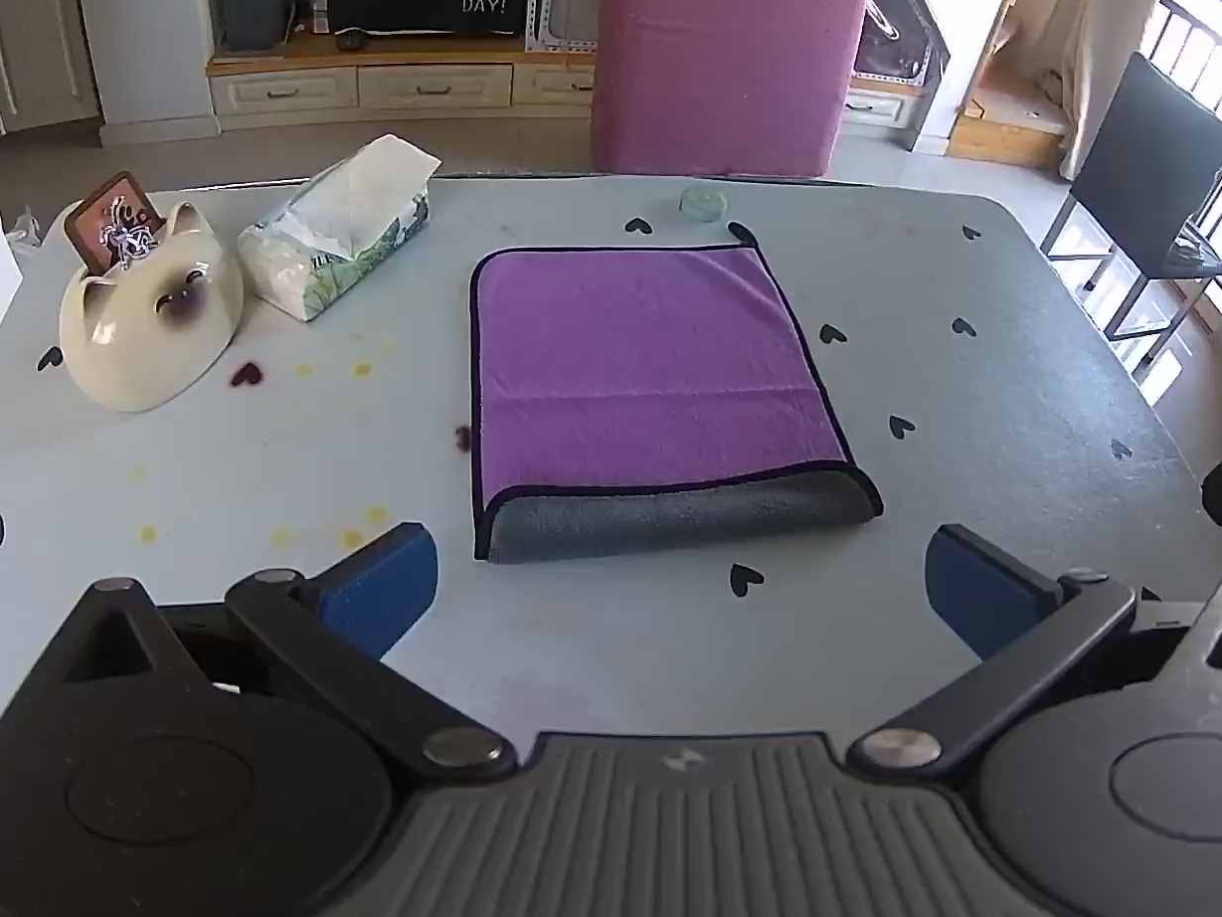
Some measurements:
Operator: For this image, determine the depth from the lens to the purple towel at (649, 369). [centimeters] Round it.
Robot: Roughly 61 centimeters.
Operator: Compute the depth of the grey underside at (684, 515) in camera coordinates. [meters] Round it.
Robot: Somewhere near 0.51 meters.
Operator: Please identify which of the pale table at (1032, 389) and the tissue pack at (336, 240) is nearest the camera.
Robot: That's the tissue pack.
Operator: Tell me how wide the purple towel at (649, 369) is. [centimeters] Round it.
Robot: I'd put it at 29 centimeters.
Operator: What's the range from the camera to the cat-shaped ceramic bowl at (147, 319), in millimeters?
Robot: I'd estimate 450 millimeters.
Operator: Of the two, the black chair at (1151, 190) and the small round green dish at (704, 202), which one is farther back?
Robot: It's the black chair.
